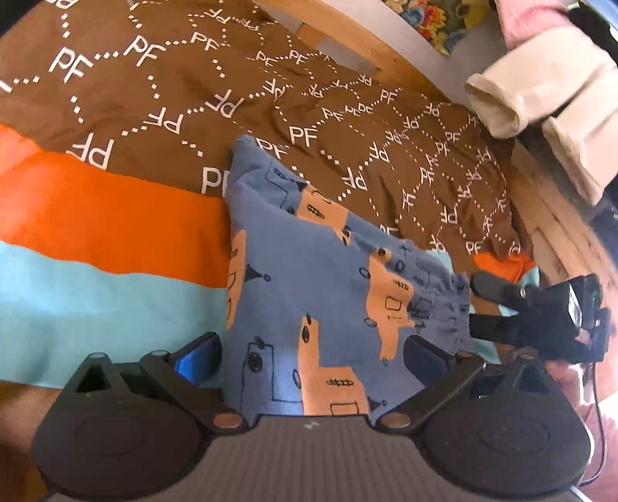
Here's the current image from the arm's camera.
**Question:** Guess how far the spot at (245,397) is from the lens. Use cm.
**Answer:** 12.0

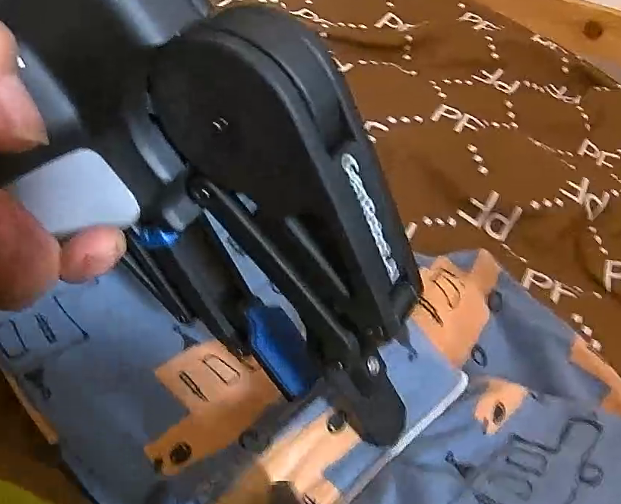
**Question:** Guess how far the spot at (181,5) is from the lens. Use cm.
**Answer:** 10.5

